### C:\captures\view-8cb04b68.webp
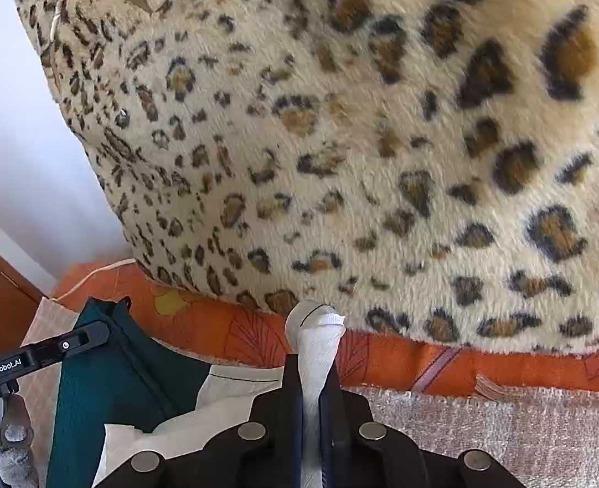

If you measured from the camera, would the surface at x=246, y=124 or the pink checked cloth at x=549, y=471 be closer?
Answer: Closer: the pink checked cloth at x=549, y=471
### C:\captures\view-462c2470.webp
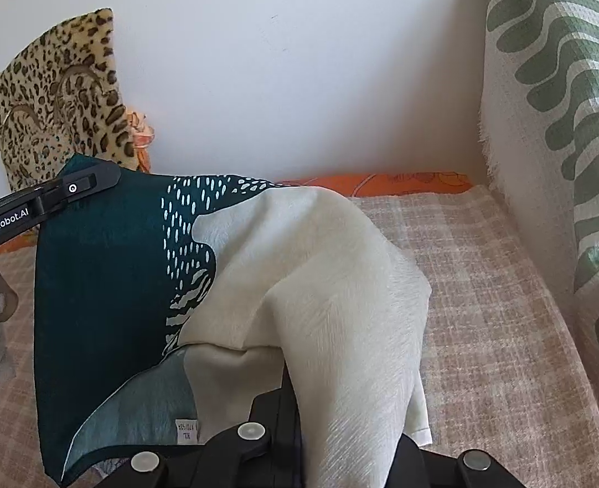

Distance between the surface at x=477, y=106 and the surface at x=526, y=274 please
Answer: I'd say 12.3 inches.
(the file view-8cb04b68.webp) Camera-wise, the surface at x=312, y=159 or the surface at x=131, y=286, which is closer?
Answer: The surface at x=312, y=159 is nearer.
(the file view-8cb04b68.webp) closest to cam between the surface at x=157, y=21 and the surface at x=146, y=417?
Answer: the surface at x=157, y=21
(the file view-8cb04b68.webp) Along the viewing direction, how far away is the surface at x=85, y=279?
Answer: It's 16.3 inches away.
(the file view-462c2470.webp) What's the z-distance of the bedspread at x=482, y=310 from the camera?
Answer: It's about 10.2 inches away.
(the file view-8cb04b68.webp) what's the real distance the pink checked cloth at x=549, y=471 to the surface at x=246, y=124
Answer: It comes to 7.7 inches.
